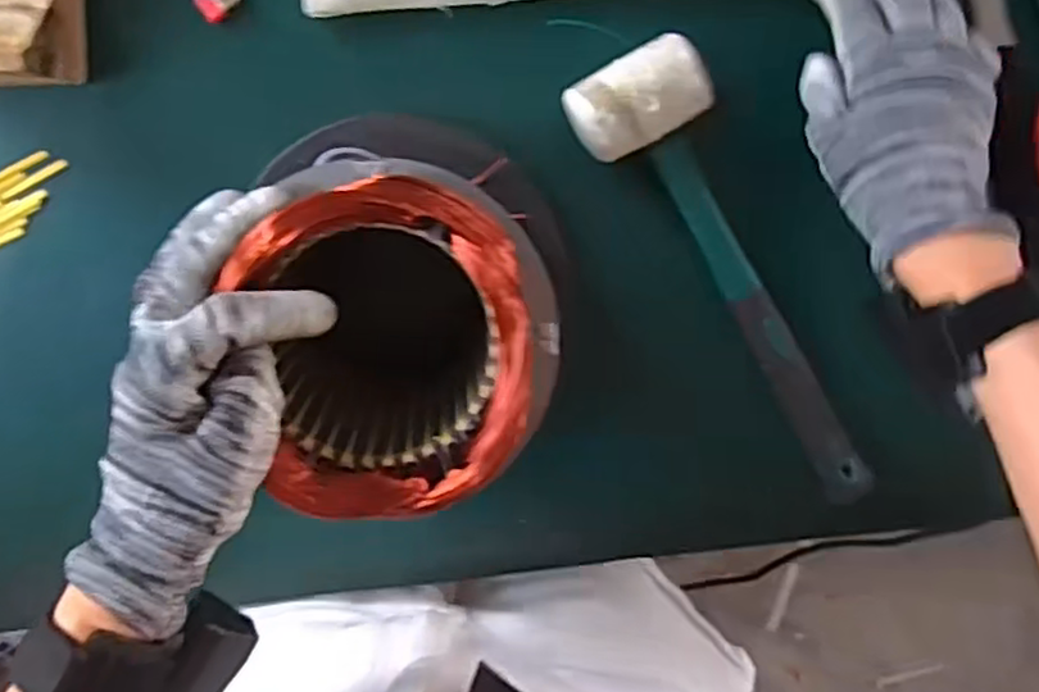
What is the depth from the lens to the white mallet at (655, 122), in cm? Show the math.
Opposite edges: (613, 59), (871, 491)
Physical size across the line of sight ~ 28.3 cm
Size in pixels = sqrt((871 - 613)**2 + (491 - 59)**2) = 503 px
Focal length ~ 850 px
Distance = focal length * physical size / size in pixels = 850 * 28.3 / 503 = 47.8 cm
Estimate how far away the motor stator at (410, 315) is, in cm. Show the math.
Opposite edges: (389, 115), (389, 518)
Physical size across the line of sight ~ 19.7 cm
Size in pixels = 518 - 115 = 403 px
Distance = focal length * physical size / size in pixels = 850 * 19.7 / 403 = 41.6 cm
